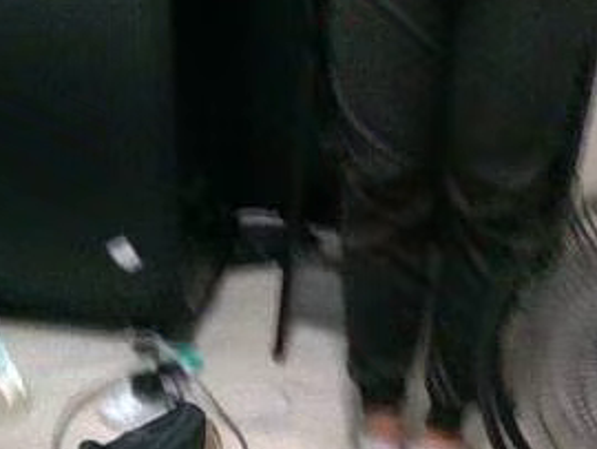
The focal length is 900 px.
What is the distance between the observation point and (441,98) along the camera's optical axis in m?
1.053

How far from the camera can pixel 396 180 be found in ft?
3.551

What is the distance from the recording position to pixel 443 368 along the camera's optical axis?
1.164m

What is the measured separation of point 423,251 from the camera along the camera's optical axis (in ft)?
3.708

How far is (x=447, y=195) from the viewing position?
108.2 centimetres

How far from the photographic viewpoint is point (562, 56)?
3.270 feet

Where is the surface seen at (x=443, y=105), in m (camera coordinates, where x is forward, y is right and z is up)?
(1.054, 0.170, 0.137)

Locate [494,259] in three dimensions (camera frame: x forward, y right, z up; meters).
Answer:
(1.086, 0.240, -0.044)

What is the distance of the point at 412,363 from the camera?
1194 millimetres

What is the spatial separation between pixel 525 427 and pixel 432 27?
1.535 feet

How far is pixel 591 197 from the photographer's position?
73.8 centimetres

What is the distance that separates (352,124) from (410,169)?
0.280 ft

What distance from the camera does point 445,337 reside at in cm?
115.1

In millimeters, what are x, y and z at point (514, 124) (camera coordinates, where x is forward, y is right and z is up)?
(1016, 245, 111)
